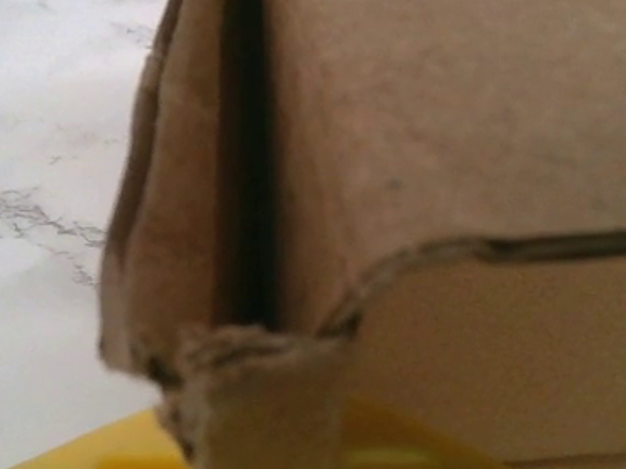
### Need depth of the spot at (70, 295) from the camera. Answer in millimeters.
Its depth is about 209 mm.

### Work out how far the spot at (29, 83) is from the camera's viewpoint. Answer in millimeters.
Maybe 267 mm.

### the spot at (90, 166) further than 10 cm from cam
Yes.

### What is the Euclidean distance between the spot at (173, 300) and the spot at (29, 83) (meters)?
Close to 0.255 m.

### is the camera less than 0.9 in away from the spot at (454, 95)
No.

